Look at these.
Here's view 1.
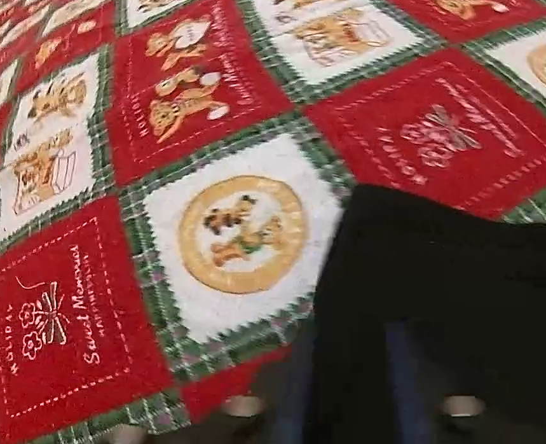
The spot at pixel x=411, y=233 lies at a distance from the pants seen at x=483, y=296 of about 1.4 in.
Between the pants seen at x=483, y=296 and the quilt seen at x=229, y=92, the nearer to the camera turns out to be the pants.
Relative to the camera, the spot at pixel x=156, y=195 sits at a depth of 6.8 in.
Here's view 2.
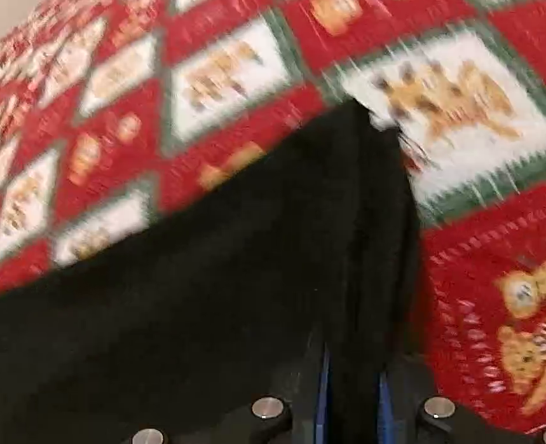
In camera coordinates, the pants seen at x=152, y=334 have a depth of 6.2 in.
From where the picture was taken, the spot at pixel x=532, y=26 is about 6.0 in away.
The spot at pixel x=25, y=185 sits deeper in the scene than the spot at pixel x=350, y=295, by 6.8 in.
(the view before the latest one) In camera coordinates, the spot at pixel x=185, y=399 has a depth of 4.8 in.
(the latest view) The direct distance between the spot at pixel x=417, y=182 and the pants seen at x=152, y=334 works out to 5.0 in.
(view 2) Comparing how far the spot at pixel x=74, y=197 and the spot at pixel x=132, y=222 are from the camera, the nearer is the spot at pixel x=132, y=222.
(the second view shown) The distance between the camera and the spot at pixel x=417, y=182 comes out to 5.7 in.
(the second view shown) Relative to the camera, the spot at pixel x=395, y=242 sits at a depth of 5.1 in.
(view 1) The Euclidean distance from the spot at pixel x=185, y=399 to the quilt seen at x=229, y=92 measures 5.9 in.
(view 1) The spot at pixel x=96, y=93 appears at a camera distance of 9.1 in.
